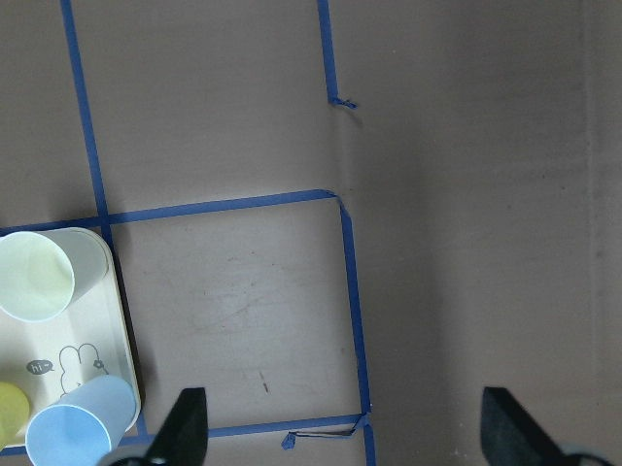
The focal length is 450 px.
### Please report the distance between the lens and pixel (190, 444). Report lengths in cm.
Somewhere near 13 cm.

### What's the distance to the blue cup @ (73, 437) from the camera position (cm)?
Approximately 45 cm.

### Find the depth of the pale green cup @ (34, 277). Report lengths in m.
Maybe 0.46 m.

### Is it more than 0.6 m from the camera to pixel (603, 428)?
no

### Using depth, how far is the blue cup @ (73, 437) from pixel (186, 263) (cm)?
The distance is about 20 cm.

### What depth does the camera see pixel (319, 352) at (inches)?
18 in.

